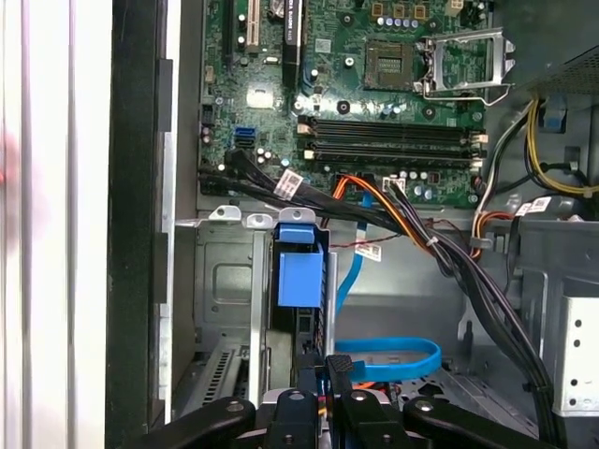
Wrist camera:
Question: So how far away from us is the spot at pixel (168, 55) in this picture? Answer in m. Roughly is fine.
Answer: 0.16 m.

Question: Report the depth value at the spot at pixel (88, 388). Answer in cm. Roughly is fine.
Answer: 34 cm.

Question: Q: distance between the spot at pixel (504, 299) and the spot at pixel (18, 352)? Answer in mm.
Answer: 404 mm.

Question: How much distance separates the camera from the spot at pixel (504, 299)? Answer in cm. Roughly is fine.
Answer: 25 cm.

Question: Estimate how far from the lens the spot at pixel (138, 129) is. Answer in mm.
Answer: 157 mm.

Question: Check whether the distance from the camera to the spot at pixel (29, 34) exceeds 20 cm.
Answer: Yes.

